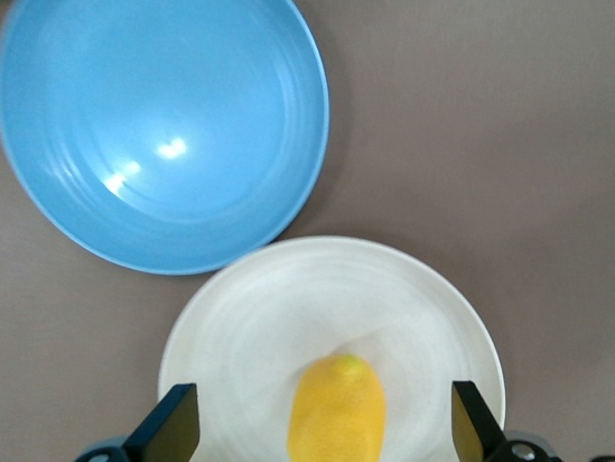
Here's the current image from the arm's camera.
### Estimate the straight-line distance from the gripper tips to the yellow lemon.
About 86 mm

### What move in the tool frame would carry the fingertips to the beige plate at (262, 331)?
Left 49 mm; down 22 mm; forward 125 mm

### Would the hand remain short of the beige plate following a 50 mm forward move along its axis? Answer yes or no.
Yes

